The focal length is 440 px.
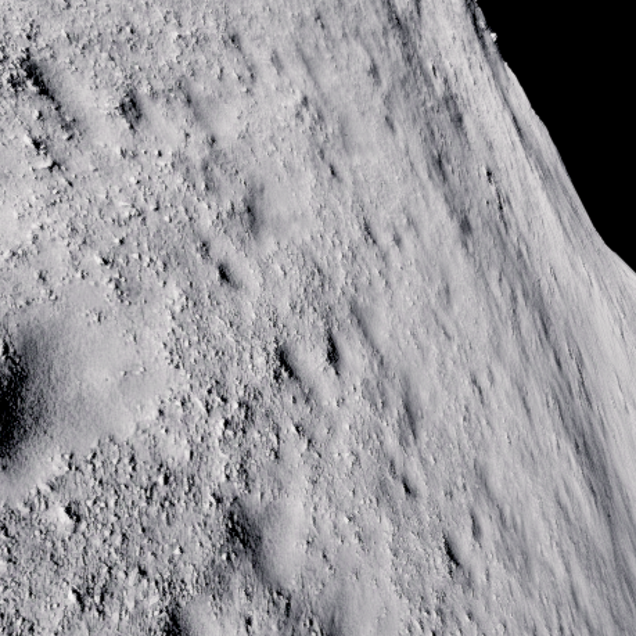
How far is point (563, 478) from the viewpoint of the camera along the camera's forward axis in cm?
1196

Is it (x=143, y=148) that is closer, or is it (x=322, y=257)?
(x=143, y=148)

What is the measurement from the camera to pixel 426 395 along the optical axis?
819 cm

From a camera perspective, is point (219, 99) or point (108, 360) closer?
point (108, 360)

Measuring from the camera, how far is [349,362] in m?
6.80

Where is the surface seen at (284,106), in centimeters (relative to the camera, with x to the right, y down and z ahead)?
(-62, -381, 832)

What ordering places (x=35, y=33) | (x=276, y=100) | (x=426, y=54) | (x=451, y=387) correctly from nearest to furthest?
(x=35, y=33), (x=276, y=100), (x=451, y=387), (x=426, y=54)

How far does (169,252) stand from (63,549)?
315 centimetres

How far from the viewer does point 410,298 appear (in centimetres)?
918

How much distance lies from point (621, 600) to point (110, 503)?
14.3 meters

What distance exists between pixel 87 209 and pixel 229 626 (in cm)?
423

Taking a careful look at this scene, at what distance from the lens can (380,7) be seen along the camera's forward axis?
15.4m

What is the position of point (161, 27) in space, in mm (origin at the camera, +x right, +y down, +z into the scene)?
(-2276, -4175, 6624)

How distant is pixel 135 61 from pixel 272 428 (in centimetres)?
506

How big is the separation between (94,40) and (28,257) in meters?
3.29

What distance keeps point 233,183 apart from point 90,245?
2611mm

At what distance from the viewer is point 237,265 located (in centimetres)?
582

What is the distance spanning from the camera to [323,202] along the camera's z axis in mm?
8066

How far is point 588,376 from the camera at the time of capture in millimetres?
19067

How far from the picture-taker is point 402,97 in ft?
44.5

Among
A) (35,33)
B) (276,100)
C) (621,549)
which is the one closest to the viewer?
(35,33)

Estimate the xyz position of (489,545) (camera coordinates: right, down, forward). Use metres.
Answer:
(3.04, 4.05, 7.73)
